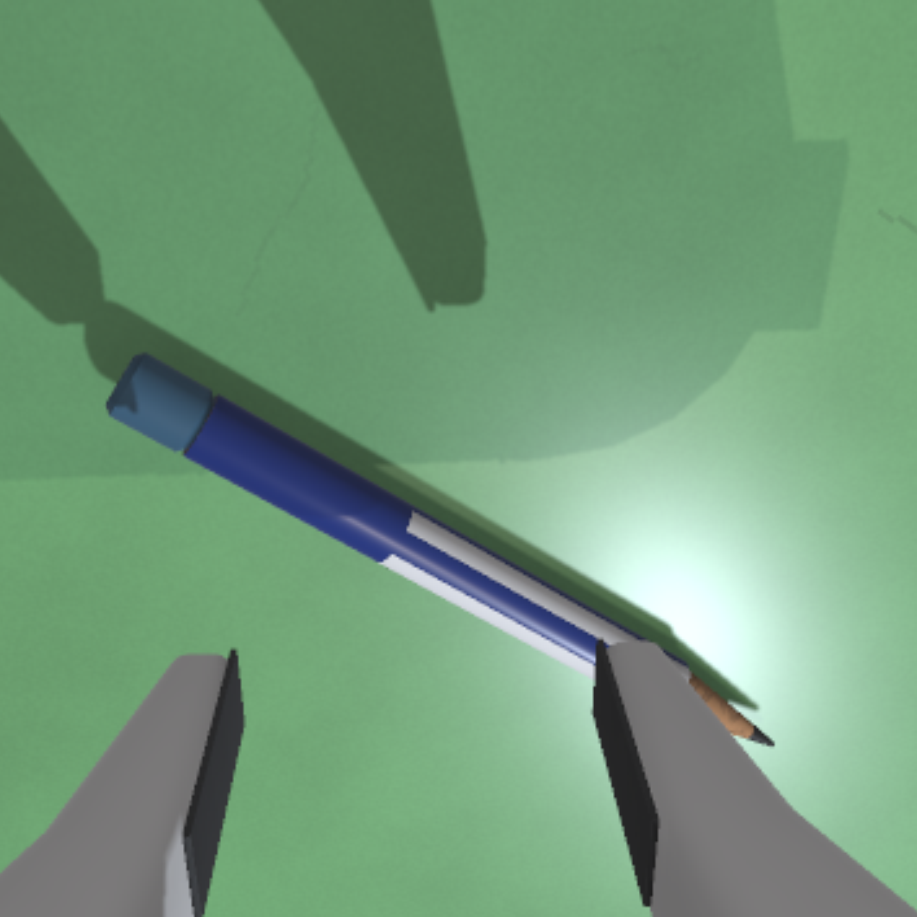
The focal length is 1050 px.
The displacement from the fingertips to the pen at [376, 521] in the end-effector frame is 0.005 m left, 0.004 m up and 0.028 m forward.
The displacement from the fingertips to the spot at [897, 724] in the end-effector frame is 0.076 m right, 0.040 m down and 0.041 m forward.
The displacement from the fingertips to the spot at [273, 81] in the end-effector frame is 0.015 m left, 0.057 m up and 0.033 m forward.
